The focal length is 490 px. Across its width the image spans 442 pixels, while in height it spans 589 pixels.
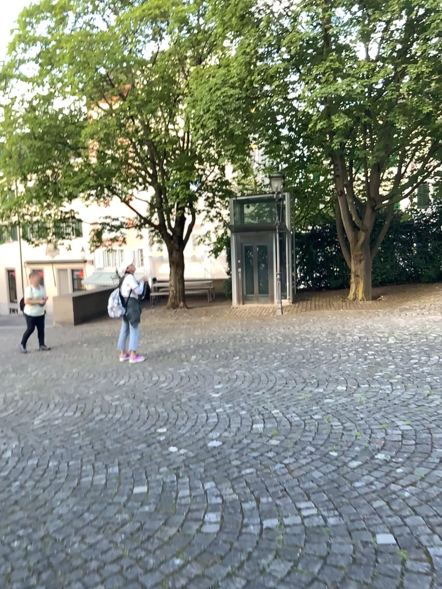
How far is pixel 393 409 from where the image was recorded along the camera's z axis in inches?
155

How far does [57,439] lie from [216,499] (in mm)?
1916

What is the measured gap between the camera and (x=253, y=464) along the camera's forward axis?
317 cm

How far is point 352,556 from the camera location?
2.12m

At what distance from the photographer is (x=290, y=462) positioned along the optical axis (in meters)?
3.14

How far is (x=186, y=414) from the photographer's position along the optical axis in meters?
4.44

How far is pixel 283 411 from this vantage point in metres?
4.20

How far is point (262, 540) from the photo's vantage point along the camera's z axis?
7.60ft

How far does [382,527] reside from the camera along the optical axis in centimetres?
233

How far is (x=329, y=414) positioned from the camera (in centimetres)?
399

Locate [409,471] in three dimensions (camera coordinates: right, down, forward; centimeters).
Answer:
(109, 106, 284)

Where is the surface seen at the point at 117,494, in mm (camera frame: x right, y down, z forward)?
(-616, 1241, 2959)

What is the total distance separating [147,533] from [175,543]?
0.19 metres

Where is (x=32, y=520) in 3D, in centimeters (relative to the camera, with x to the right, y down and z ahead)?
(-105, 130, 276)
